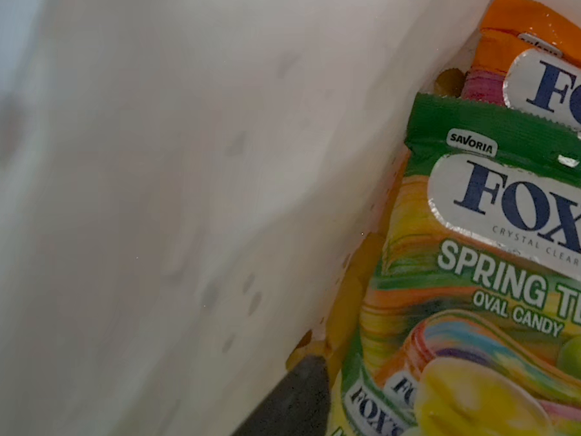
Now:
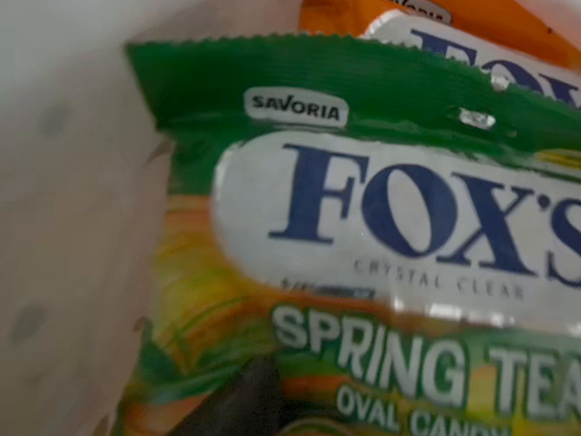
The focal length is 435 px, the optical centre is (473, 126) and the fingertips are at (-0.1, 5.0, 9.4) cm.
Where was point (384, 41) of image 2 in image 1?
[522, 85]
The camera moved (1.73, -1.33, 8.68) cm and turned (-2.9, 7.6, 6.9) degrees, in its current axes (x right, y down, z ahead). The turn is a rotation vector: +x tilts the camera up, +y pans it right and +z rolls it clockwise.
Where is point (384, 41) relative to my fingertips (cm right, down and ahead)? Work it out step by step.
In image 1: (522, 85)
Lens distortion: small
Without the rotation = (522, 85) rotated by (2.9, -7.6, -6.9) degrees = (458, 61)
Shift in x = 458 − 384 = 74 px
Pixels from centre = 458 − 473 = -15 px
Depth = (focal length × move right − pixels from centre × move ahead) / shift = (435 × 1.73 − (-15) × 8.68) / 74 = (752.55 − (-130.2)) / 74 = 882.75 / 74 = 11.9 cm
Right of the camera = (x − centre x) × depth / focal length = (384 − 473) × 11.9 / 435 = -2.4 cm
Down from the camera = (y − centre y) × depth / focal length = (41 − 126) × 11.9 / 435 = -2.3 cm
Offset = (right, down, depth) − fingertips = (-2.4, -2.3, 11.9) − (-0.1, 5.0, 9.4) = (-2.3, -7.3, 2.5) cm
Would closing now pinch that exact spot? no
